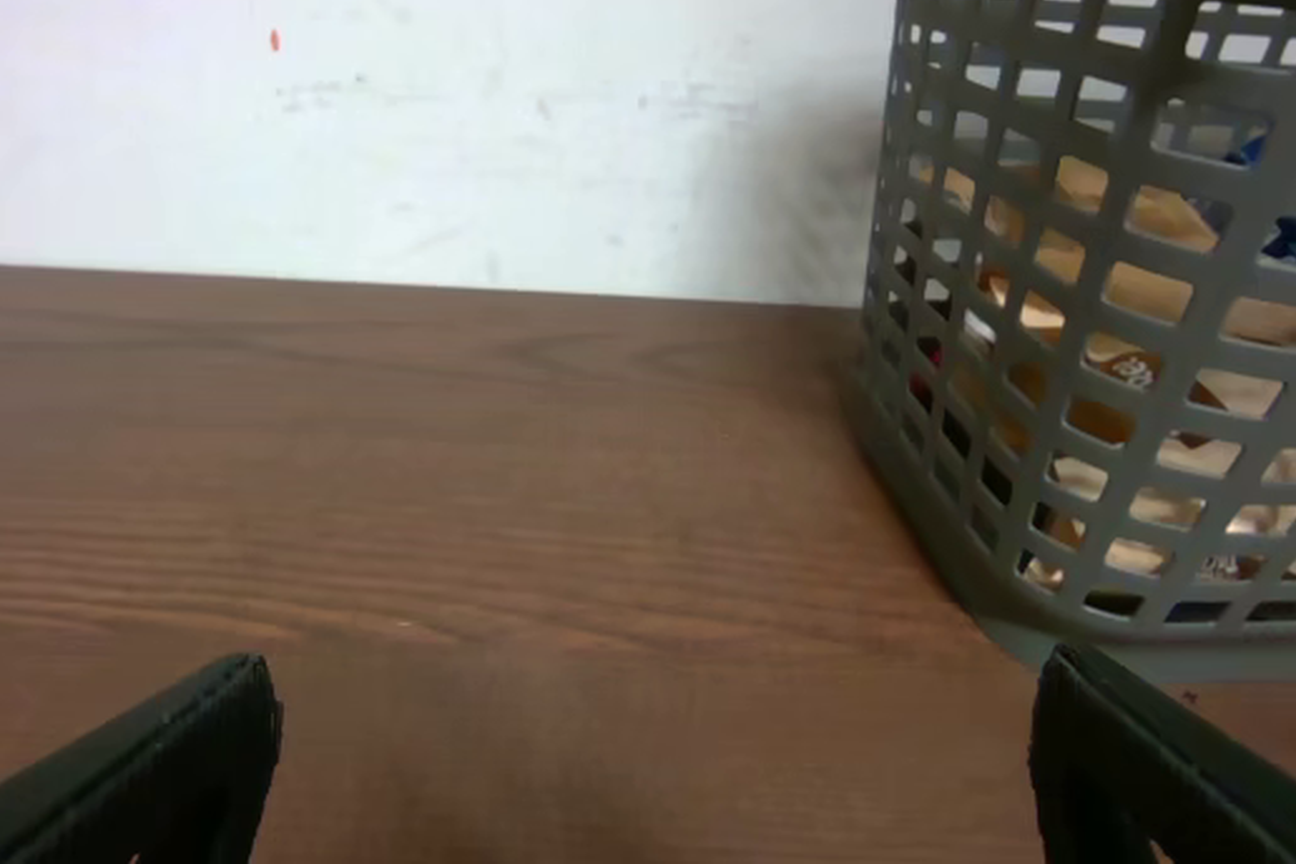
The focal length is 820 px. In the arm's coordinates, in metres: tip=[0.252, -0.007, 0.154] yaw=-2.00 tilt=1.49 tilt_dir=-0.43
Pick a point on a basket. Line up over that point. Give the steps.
Basket: at (1126, 385)
Spot straight below the gripper: below the picture
Offset right in the picture ≈ 0.164 m
Offset up in the picture ≈ 0.156 m
Picture right, in the arm's axes = (cos(yaw), sin(yaw)) = (cos(-2.00), sin(-2.00)) = (-0.416, -0.909)
Picture up, in the arm's axes = (-sin(yaw), cos(yaw)) = (0.909, -0.416)
Move = offset right × picture right + offset up × picture up = 0.164 × (-0.416, -0.909) + 0.156 × (0.909, -0.416) = (0.074, -0.214) m
New position = tip + move = (0.252, -0.007) + (0.074, -0.214) = (0.326, -0.221) m
Distance to move = √(0.074² + (-0.214)²) = 0.226 m
Already lined up (within 0.02 m)? 0.226 ≥ 0.02, so no
